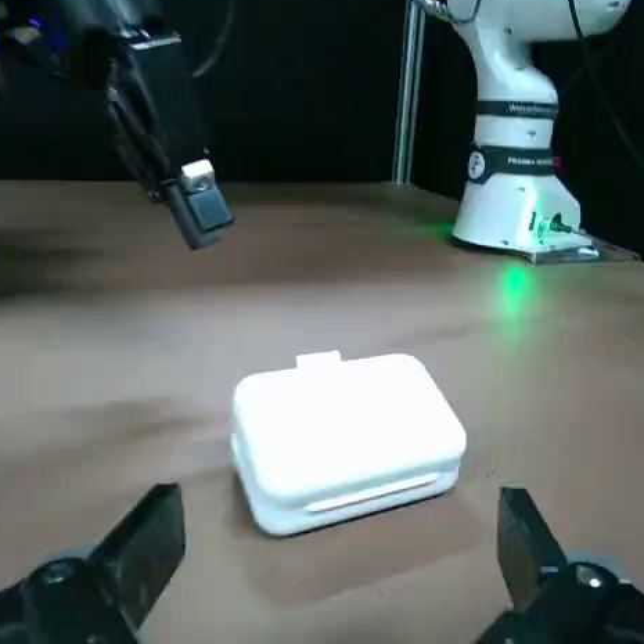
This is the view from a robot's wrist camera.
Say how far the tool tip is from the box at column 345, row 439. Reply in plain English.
Straight-line range from the fingertips to the box: 3.7in.
